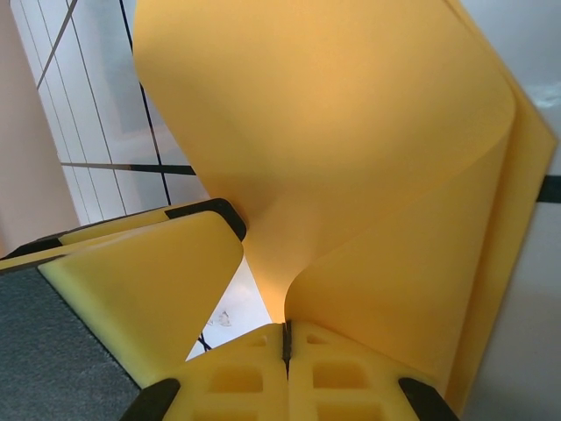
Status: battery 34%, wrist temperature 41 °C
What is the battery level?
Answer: 34%
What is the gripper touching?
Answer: Apparently the folded yellow sheet-like item
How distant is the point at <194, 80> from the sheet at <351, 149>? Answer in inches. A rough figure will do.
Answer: 3 inches
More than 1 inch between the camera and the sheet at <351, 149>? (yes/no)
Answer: Yes
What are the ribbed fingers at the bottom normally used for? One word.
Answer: Gripping
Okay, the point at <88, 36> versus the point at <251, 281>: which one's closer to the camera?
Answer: The point at <251, 281>
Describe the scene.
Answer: A large, smooth yellow sheet-like item with curved folds fills much of the view, above a pair of yellow gripper fingers. To the left is another yellow piece with black edging and a dark grey surface. Behind them is a shiny white surface crossed by dark lines.
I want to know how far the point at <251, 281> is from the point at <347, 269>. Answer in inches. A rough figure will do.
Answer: 2 inches
